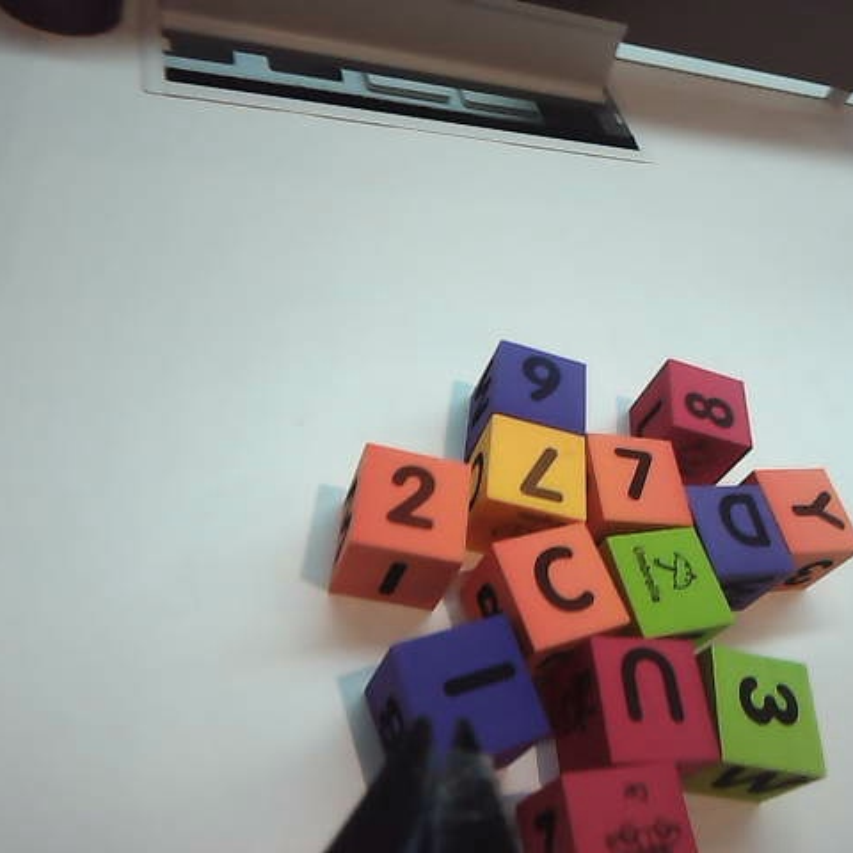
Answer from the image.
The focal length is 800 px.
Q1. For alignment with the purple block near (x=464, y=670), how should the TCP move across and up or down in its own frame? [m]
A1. You'd move 0.013m to the left and 0.156m down.

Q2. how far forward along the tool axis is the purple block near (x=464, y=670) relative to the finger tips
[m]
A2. 0.165m or so.

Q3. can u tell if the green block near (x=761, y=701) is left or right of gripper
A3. Hmm, right.

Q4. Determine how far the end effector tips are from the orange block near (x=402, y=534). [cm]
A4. It measures 24.8cm.

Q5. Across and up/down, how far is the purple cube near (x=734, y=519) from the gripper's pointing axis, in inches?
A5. To line the gripper up with the purple cube near (x=734, y=519) in its own frame, it should move 4.6in to the right and 6.4in down.

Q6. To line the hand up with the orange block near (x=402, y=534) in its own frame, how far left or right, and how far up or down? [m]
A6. It's 0.042m to the left and 0.124m down in the gripper's frame.

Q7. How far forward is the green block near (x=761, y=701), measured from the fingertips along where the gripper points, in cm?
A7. 18.9cm ahead.

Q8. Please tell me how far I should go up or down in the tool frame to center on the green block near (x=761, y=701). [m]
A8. For the arm to point straight at the green block near (x=761, y=701), its up/down shift in the tool frame is 0.197m down.

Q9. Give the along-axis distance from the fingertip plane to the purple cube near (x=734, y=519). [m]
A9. Around 0.275m forward.

